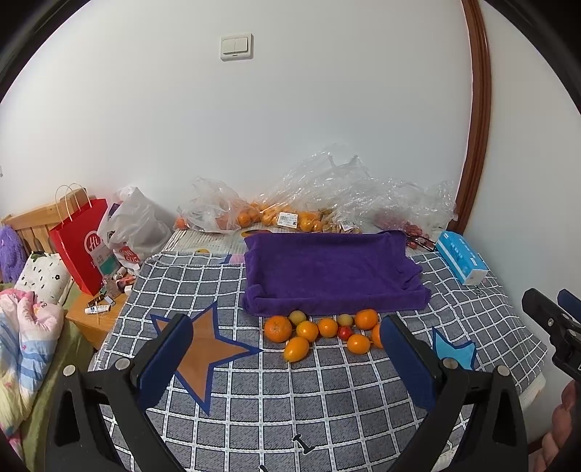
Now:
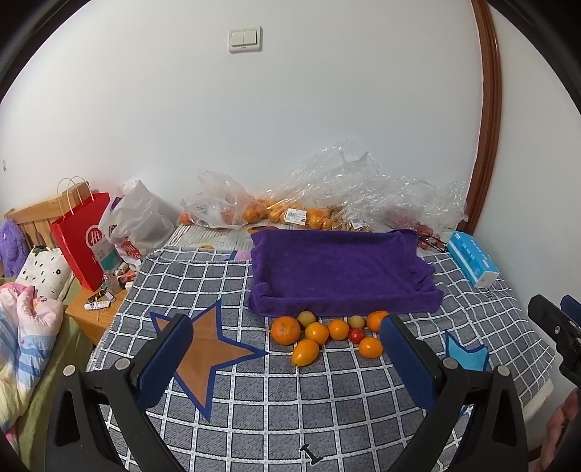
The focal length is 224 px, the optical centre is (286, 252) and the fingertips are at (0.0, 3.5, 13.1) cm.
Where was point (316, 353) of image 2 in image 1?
[307, 349]
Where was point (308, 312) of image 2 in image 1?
[299, 312]
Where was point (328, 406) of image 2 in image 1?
[319, 399]
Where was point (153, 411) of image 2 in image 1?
[155, 407]
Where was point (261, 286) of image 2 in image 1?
[254, 288]
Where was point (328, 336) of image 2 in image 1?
[317, 334]
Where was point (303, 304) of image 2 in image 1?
[294, 304]
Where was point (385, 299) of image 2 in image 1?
[373, 298]
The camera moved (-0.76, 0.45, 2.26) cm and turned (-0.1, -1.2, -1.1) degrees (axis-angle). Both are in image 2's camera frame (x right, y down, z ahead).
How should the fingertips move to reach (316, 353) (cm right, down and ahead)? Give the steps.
Same point in image 1: (307, 349)
Lens distortion: small
Without the rotation = (307, 349) rotated by (0.1, 1.2, 1.1) degrees = (310, 349)
Shift in x = 310 - 316 = -6 px, too small to triangulate
Estimated depth ≈ 27.6 cm
Right of the camera ≈ 4.0 cm
Down from the camera ≈ 13.5 cm
Offset = (right, down, depth) - fingertips = (4.0, 13.5, 27.6) - (0.0, 3.5, 13.1) = (4.0, 10.0, 14.5) cm
Between the fingers? no
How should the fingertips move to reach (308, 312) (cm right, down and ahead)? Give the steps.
Same point in image 1: (299, 312)
Lens distortion: small
Without the rotation = (299, 312) rotated by (0.1, 1.2, 1.1) degrees = (303, 312)
Shift in x = 303 - 308 = -5 px, too small to triangulate
Estimated depth ≈ 32.7 cm
Right of the camera ≈ 3.2 cm
Down from the camera ≈ 9.1 cm
Offset = (right, down, depth) - fingertips = (3.2, 9.1, 32.7) - (0.0, 3.5, 13.1) = (3.2, 5.6, 19.6) cm
Between the fingers? no
